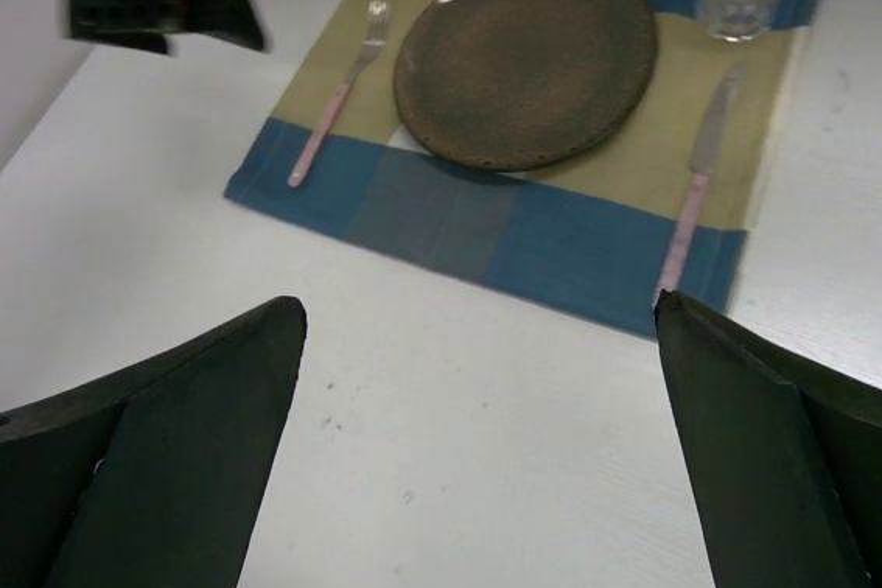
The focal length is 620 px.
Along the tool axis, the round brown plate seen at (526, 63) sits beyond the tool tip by 394 millimeters.
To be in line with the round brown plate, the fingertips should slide 31 millimeters right.
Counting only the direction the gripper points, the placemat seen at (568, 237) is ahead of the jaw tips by 223 millimeters.
